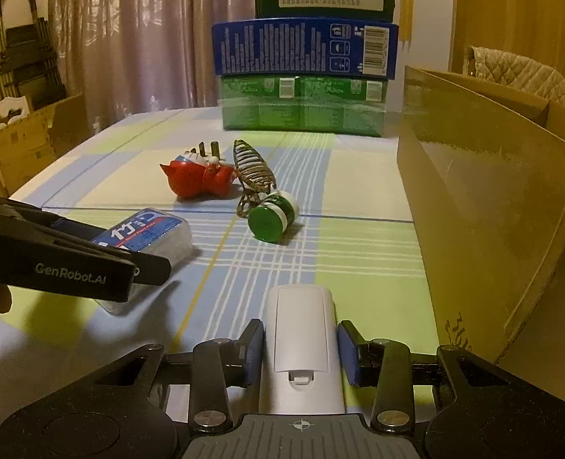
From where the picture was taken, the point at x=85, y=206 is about 31.8 cm away.
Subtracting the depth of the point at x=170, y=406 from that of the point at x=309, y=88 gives 31.9 cm.
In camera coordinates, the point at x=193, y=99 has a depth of 143.1 cm.
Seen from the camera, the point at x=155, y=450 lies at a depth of 4.3 cm.
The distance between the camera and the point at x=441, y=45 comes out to 59.8 cm.
